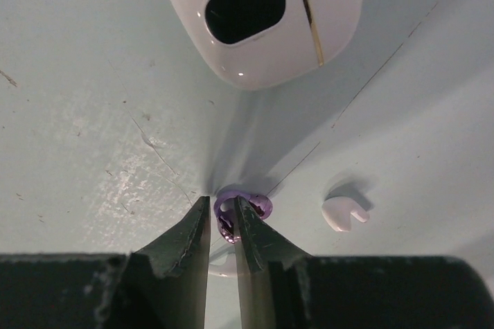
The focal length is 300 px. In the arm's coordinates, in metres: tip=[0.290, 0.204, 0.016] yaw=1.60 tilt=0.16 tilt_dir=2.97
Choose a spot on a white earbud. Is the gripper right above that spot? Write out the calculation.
White earbud: at (339, 207)
Spot straight below the gripper: (221, 201)
Gap right in the image: about 0.060 m
Gap up in the image: about -0.004 m
Image right, in the arm's axes = (cos(yaw), sin(yaw)) = (cos(1.60), sin(1.60)) = (-0.029, 1.000)
Image up, in the arm's axes = (-sin(yaw), cos(yaw)) = (-1.000, -0.029)
Move = gap right * image right + gap up * image up = 0.060 * (-0.029, 1.000) + (-0.004) * (-1.000, -0.029) = (0.002, 0.060) m
Target = tip + move = (0.290, 0.204) + (0.002, 0.060) = (0.292, 0.264) m
Distance to move = sqrt(0.002^2 + 0.060^2) = 0.060 m
Lined up (within 0.02 m)? 0.060 >= 0.02, so no
